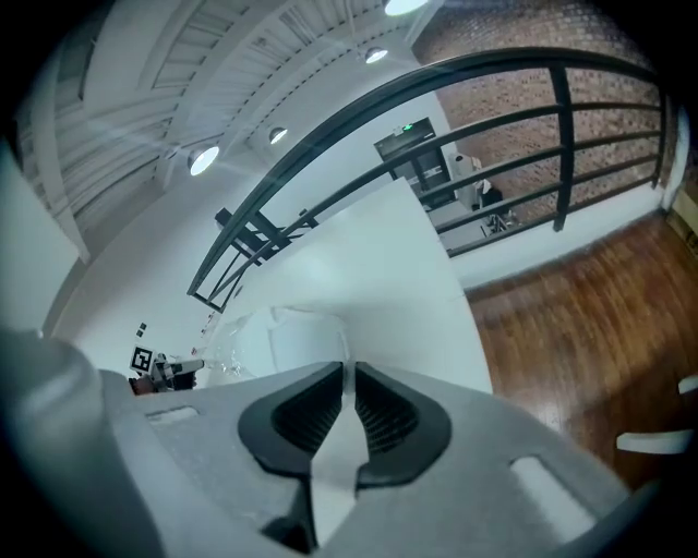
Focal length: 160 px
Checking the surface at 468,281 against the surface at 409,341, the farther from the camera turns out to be the surface at 468,281.
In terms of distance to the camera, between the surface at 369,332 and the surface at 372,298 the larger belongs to the surface at 372,298.
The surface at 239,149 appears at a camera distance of 349.4 centimeters.
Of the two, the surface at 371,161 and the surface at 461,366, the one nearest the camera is the surface at 461,366.
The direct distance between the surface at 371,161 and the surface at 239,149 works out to 388.8 centimeters.
